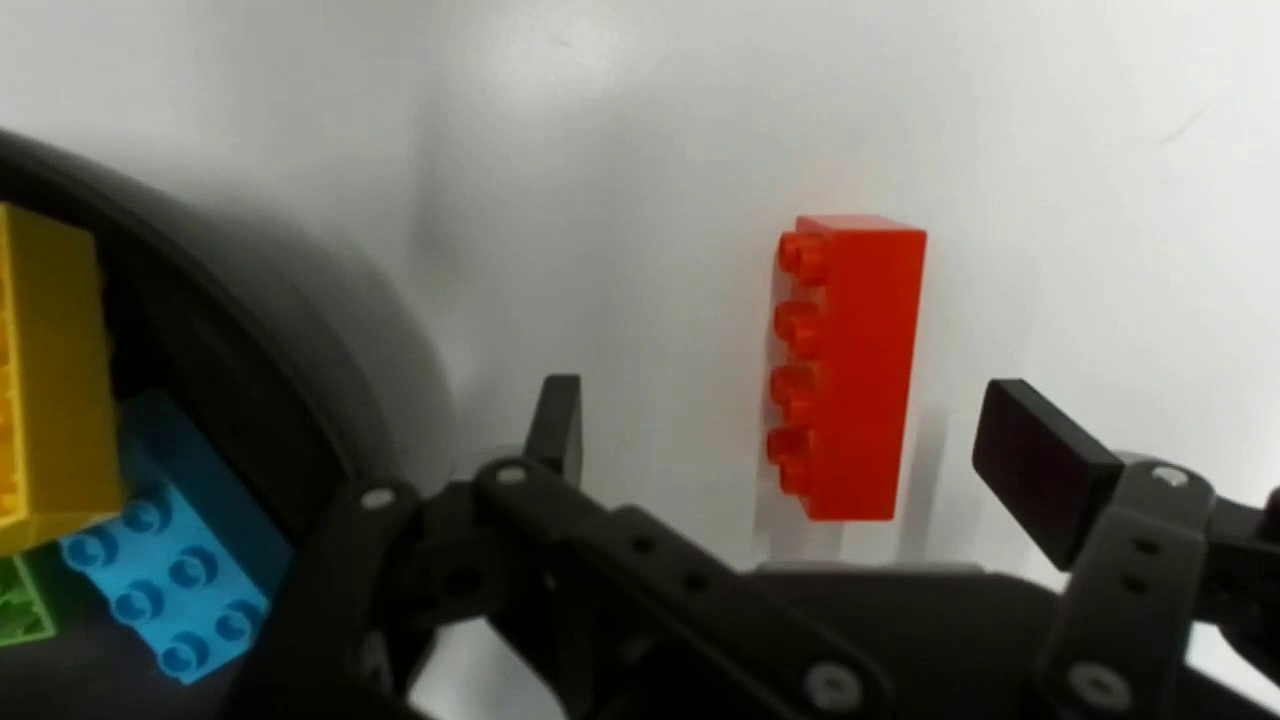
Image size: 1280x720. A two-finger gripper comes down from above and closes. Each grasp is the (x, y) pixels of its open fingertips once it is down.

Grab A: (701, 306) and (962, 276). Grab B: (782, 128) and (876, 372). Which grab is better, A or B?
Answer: A

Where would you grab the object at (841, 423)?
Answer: [[725, 354], [923, 355]]

